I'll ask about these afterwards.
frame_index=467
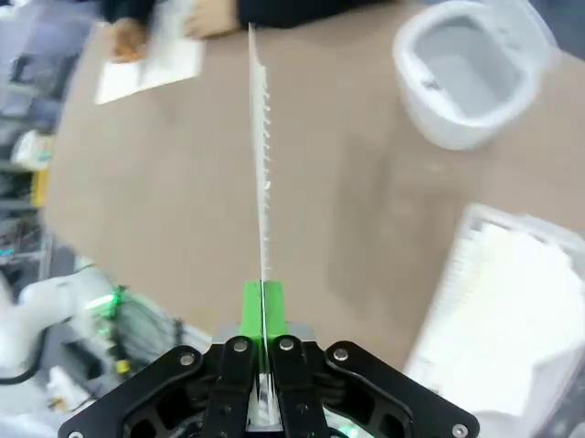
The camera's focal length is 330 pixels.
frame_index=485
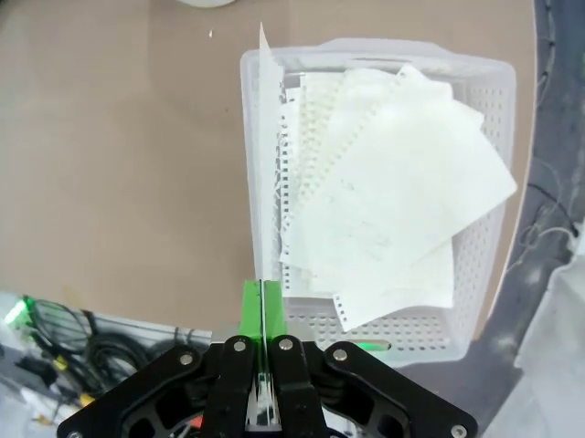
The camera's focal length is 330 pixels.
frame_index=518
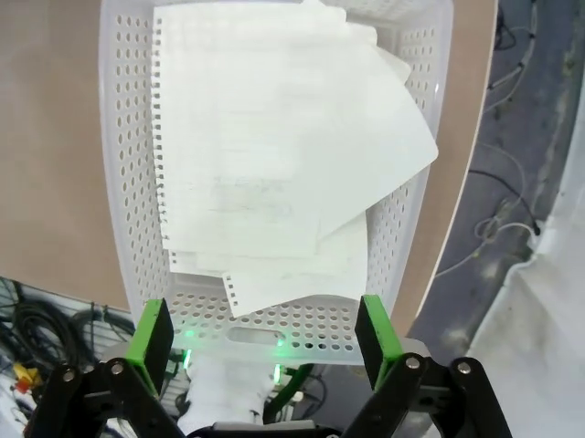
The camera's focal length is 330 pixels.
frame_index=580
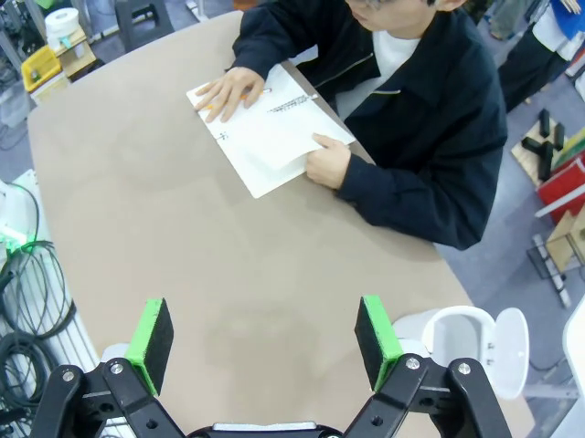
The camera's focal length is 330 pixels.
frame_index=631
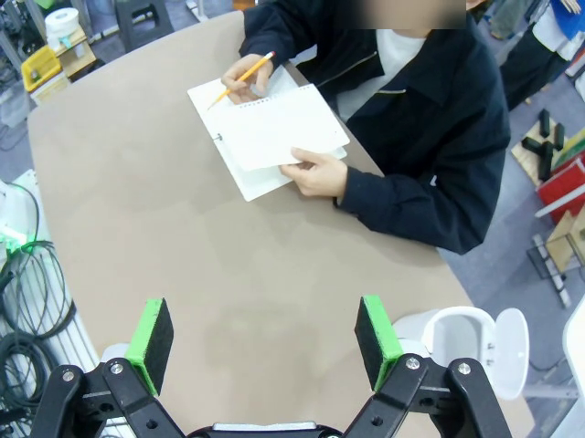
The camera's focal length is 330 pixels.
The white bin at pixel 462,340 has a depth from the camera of 44.2 centimeters.
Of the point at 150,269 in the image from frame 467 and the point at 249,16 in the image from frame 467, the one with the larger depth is the point at 150,269 in the image from frame 467.
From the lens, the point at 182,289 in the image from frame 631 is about 50.0 centimeters away.
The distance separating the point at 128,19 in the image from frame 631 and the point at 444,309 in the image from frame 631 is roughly 202.5 centimeters.
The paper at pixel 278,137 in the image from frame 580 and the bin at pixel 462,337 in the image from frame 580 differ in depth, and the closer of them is the bin.
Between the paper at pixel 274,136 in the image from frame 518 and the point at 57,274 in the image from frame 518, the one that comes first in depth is the paper at pixel 274,136 in the image from frame 518.
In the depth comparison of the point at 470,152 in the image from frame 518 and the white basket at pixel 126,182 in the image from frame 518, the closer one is the white basket at pixel 126,182 in the image from frame 518.
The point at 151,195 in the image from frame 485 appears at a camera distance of 34.9 centimeters.
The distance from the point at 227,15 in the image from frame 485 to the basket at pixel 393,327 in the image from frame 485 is 36.7 centimeters.
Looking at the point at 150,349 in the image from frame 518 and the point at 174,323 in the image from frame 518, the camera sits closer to the point at 150,349 in the image from frame 518.
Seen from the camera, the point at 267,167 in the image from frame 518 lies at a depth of 25.5 centimeters.
